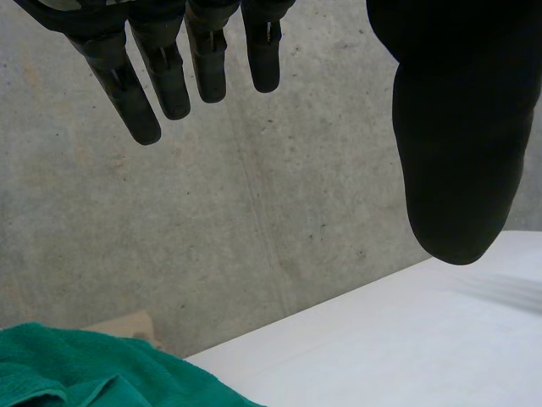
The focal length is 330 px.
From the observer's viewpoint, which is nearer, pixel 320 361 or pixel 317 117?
pixel 320 361

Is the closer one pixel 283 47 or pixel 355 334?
pixel 355 334

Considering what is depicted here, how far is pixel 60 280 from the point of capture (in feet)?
1.988

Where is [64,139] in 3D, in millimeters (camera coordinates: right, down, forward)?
(-385, -124, 613)

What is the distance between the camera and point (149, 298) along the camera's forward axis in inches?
25.63

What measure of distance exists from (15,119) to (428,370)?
0.771 metres

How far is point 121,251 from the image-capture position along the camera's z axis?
0.638 metres

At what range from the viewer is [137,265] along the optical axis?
64.6 cm

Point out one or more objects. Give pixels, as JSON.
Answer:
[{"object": "teal cloth", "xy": [76, 373]}]

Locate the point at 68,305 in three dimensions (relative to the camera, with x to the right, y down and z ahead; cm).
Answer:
(-37.6, 18.3, 60.8)

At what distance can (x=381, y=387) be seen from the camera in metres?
0.411

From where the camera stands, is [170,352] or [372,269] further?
[372,269]

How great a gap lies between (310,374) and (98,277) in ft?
1.389

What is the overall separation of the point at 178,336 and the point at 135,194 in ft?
0.968

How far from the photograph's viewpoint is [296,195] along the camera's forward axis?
0.750 m

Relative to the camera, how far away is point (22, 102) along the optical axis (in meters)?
0.595

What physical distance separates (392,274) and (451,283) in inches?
6.77

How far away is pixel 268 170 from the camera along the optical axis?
0.731 metres
